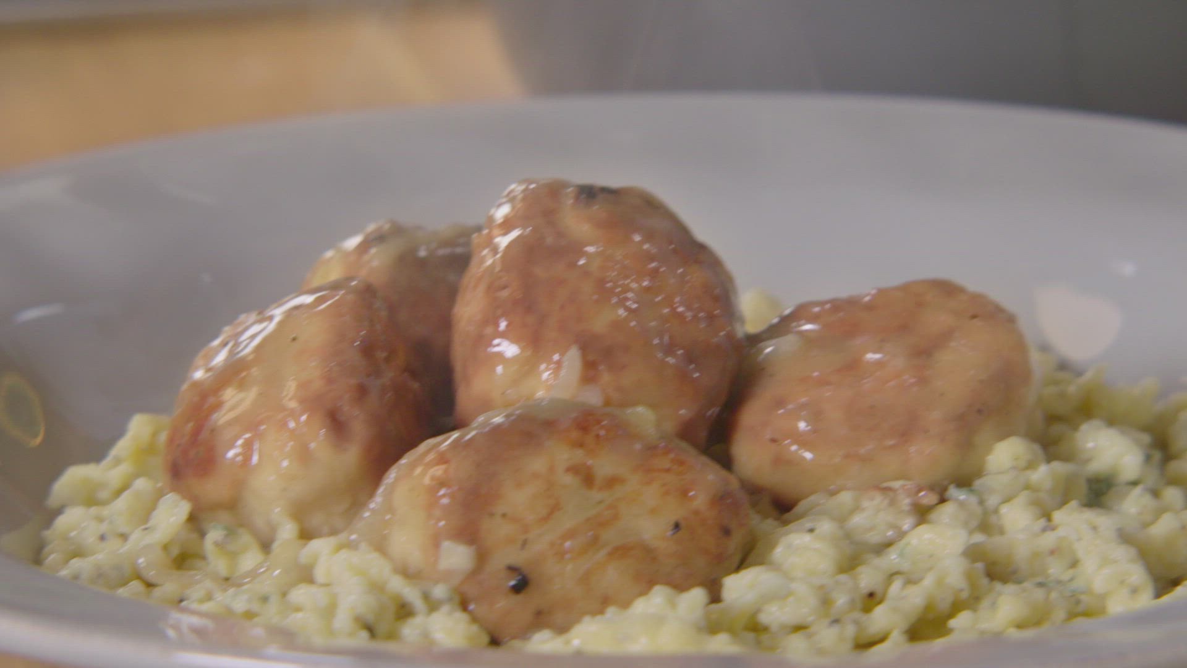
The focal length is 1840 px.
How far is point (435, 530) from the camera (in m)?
0.257
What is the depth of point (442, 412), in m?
0.306
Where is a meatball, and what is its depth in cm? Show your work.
Position in the image: (559, 514)
Endpoints: (360, 517), (748, 510)
Size in the image = sqrt((748 - 360)^2 + (517 - 510)^2) = 388 px
Actual size ≈ 5.5 cm
Distance from the camera = focal length * actual size / size in the image = 1840 * 5.5 / 388 = 26.1 cm
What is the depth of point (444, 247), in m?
0.333
